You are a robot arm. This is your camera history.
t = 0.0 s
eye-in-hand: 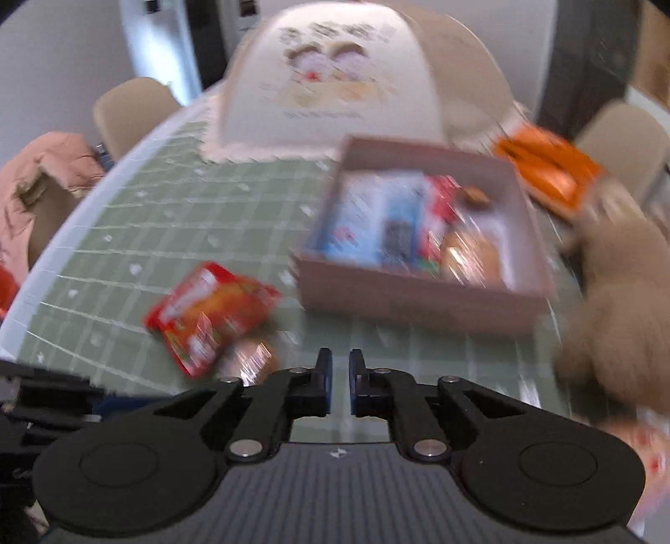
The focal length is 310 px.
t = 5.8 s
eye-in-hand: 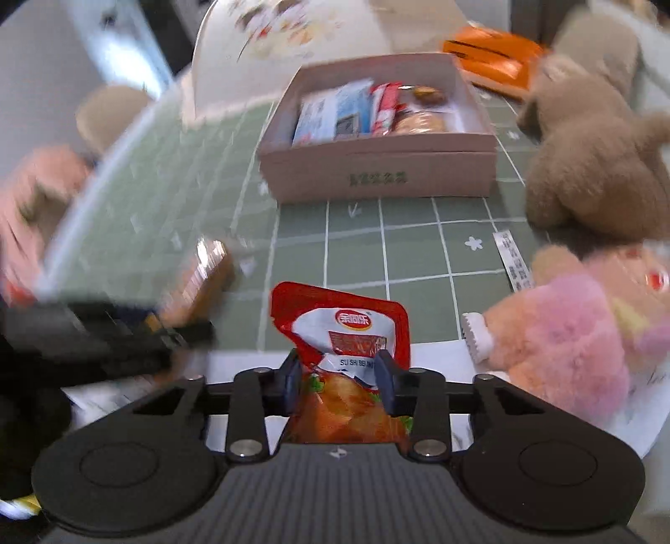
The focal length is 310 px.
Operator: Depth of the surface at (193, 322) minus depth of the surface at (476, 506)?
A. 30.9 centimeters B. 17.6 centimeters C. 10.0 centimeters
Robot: B. 17.6 centimeters
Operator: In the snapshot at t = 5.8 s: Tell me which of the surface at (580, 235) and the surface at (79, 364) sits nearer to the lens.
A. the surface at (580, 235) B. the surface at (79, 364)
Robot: B. the surface at (79, 364)
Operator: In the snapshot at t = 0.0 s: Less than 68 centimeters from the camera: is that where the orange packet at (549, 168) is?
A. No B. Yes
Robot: B. Yes
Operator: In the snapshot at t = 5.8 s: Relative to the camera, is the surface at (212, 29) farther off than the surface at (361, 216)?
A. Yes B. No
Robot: A. Yes
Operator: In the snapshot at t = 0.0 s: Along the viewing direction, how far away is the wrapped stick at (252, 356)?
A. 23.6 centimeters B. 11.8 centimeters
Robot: A. 23.6 centimeters
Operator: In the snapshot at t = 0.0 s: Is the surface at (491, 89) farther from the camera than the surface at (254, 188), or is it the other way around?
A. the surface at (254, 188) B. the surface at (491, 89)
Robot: B. the surface at (491, 89)
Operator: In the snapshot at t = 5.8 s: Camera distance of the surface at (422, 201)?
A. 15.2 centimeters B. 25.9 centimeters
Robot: B. 25.9 centimeters
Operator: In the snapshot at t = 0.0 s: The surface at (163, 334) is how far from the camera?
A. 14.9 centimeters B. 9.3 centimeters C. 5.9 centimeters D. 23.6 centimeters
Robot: D. 23.6 centimeters
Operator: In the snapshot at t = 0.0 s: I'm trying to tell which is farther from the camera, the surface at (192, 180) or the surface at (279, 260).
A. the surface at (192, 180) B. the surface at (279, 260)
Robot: A. the surface at (192, 180)
